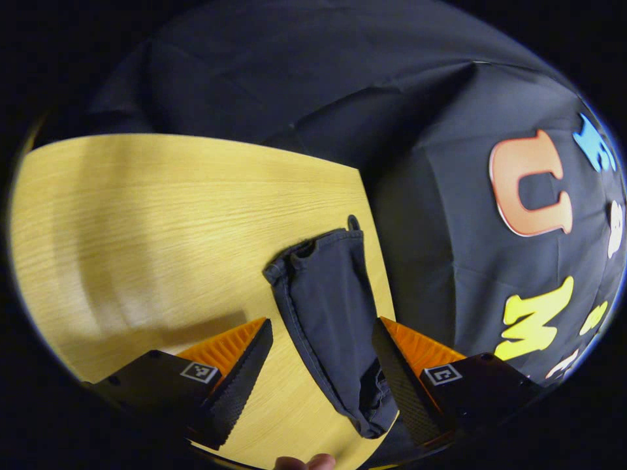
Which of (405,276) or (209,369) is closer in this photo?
(209,369)

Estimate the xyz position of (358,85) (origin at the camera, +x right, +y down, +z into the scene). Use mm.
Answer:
(101, -427, 387)

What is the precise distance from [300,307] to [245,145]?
23.9 centimetres

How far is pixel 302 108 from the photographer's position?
0.462m

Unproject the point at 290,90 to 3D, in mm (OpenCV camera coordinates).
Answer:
(-66, -413, 406)

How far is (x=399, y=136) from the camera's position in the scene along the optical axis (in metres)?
0.428

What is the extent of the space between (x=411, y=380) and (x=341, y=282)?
0.806 ft

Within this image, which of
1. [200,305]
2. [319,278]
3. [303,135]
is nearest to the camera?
[200,305]

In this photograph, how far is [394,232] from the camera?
48.2 centimetres

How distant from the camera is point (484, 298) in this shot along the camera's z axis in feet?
1.258

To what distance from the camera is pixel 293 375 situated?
8.13 inches

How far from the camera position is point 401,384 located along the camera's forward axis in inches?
2.78

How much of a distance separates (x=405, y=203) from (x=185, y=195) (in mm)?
441

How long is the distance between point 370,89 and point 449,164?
11.50 inches

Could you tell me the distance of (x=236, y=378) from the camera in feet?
0.230

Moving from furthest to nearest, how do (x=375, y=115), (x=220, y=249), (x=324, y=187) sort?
(x=375, y=115), (x=324, y=187), (x=220, y=249)

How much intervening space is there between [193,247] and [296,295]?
12.9cm

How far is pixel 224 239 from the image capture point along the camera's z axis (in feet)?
0.636

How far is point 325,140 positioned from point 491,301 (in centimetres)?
67.4

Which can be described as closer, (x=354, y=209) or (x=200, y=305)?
(x=200, y=305)

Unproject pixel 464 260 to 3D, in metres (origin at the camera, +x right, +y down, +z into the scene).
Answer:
(0.359, 0.069, 0.404)

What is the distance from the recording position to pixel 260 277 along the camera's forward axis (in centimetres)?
21.6

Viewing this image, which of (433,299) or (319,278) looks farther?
(433,299)
